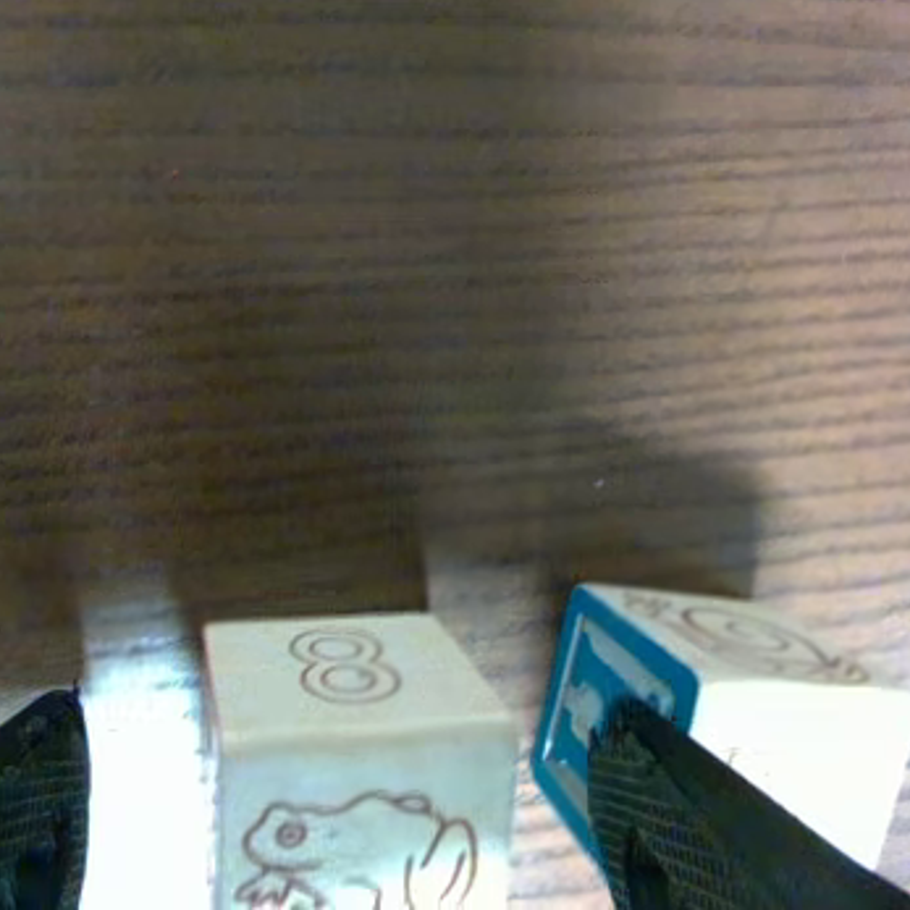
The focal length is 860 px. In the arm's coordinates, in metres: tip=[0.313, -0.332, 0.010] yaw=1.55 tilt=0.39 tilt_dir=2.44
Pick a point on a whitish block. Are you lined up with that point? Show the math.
Whitish block: pixel (355, 751)
Spot straight below the gripper: (332, 741)
Offset right in the picture ≈ -0.002 m
Offset up in the picture ≈ 0.009 m
Picture right, in the arm's axes = (cos(yaw), sin(yaw)) = (cos(1.55), sin(1.55)) = (0.021, 1.000)
Picture up, in the arm's axes = (-sin(yaw), cos(yaw)) = (-1.000, 0.021)
Move = offset right × picture right + offset up × picture up = -0.002 × (0.021, 1.000) + 0.009 × (-1.000, 0.021) = (-0.009, -0.002) m
Target = tip + move = (0.313, -0.332) + (-0.009, -0.002) = (0.304, -0.334) m
Distance to move = √((-0.009)² + (-0.002)²) = 0.009 m
Lined up (within 0.02 m)? 0.009 < 0.02, so yes
